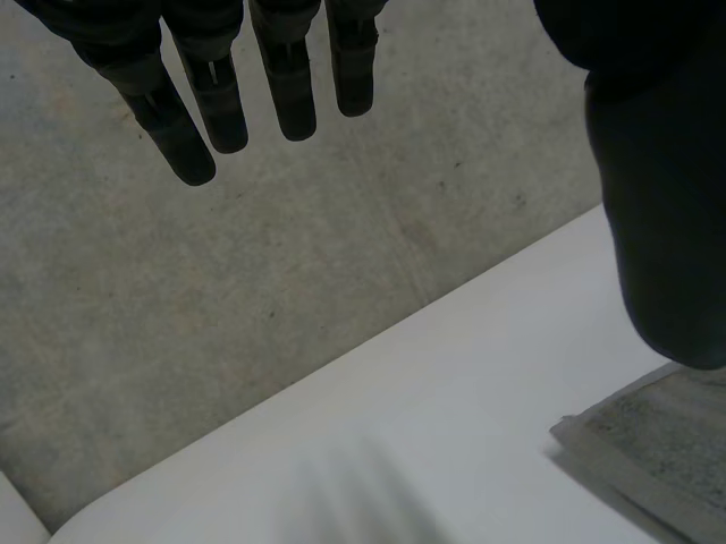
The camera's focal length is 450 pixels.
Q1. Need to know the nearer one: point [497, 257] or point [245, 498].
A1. Point [245, 498]

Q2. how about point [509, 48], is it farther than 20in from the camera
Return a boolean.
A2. True

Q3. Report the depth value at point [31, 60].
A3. 19.8in

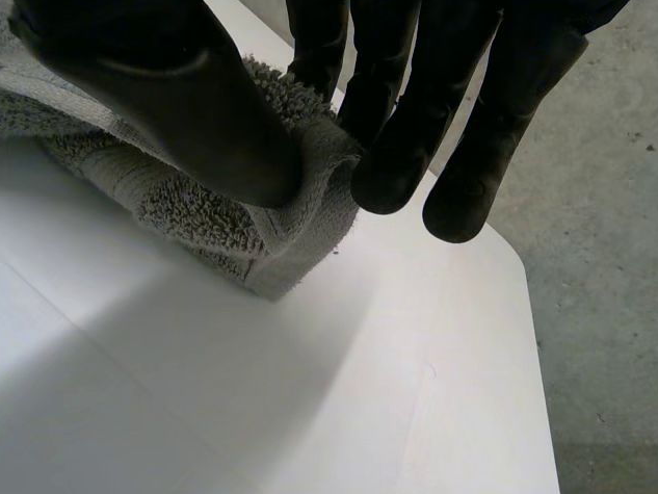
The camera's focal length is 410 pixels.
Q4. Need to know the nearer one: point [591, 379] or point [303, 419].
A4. Point [303, 419]

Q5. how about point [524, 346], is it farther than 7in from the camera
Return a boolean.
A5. True

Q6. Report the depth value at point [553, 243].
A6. 23.8in

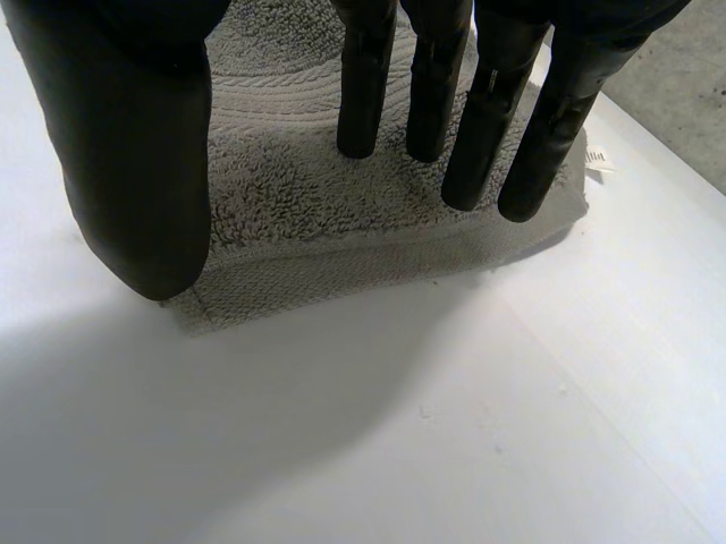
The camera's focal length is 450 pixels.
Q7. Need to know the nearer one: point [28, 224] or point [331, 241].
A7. Point [28, 224]

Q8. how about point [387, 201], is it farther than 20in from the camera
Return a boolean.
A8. False

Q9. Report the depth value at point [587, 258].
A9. 8.6in

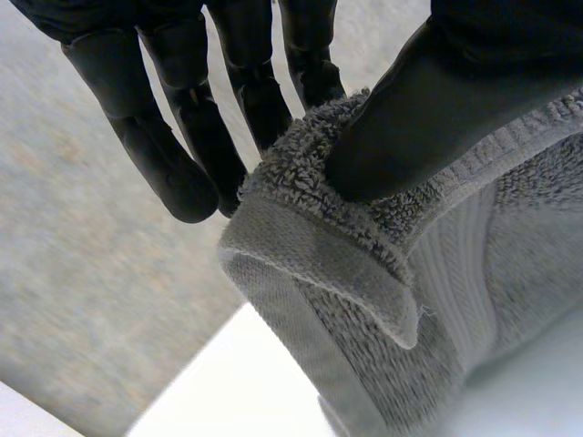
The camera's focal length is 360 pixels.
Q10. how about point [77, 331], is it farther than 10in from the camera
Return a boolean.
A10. True

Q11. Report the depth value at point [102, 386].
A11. 24.2in

